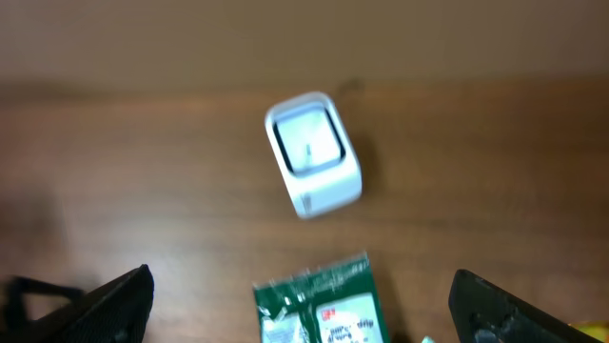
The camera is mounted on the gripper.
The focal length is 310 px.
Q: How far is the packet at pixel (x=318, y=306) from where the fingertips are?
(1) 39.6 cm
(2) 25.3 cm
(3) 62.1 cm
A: 2
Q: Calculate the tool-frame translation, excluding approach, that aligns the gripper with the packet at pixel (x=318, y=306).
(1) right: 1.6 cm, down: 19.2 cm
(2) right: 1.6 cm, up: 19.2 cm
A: 1
